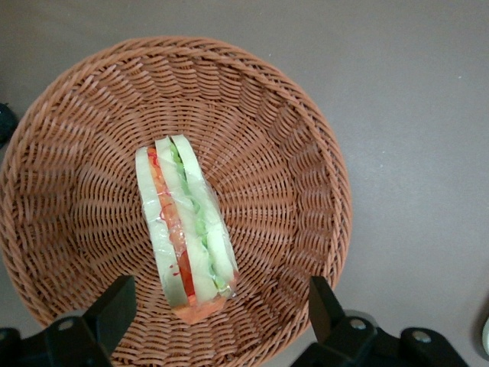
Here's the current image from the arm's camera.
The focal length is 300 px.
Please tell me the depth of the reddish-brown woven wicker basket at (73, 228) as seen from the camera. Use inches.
11.3 inches
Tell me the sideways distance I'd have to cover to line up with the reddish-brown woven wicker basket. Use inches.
Left by 6.1 inches
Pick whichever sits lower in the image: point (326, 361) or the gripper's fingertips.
Point (326, 361)
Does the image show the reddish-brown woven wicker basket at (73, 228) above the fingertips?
Yes
